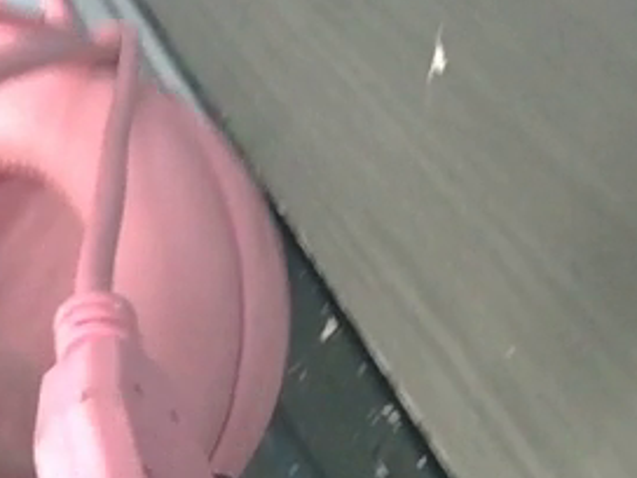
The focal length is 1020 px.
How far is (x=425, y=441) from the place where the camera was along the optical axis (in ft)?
1.27

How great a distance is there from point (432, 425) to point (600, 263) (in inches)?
3.42

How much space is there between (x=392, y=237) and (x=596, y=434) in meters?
0.13

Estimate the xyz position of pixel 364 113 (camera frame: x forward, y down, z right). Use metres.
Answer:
(0.456, -0.053, 0.018)

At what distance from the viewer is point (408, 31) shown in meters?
0.45

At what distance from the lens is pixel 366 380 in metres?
0.41

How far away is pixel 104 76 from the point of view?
201mm

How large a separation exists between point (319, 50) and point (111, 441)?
1.349 feet

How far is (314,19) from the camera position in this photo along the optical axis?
50.3cm

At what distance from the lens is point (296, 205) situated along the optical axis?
47.9 cm

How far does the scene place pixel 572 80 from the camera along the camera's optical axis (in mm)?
371

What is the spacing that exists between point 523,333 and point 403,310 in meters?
0.06

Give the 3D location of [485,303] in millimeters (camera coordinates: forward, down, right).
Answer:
(377, 24, 60)

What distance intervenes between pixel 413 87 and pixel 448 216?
2.54 inches

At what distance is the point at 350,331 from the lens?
433 millimetres

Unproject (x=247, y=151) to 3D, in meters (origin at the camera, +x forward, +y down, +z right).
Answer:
(0.522, -0.043, -0.038)

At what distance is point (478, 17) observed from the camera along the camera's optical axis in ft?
1.36
